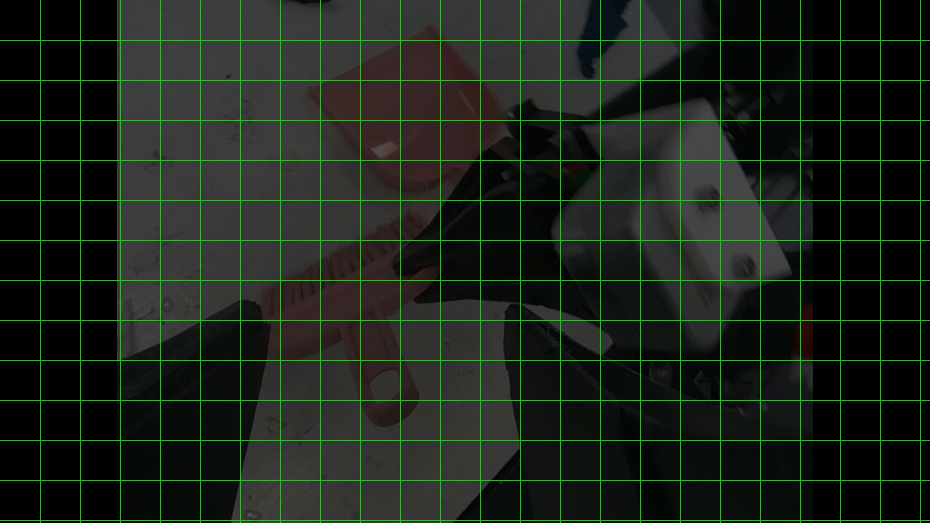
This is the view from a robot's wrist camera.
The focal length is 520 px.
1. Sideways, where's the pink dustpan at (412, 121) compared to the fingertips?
1.3cm to the right
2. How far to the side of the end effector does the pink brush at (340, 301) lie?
2.6cm to the left
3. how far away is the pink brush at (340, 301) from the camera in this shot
26.7cm
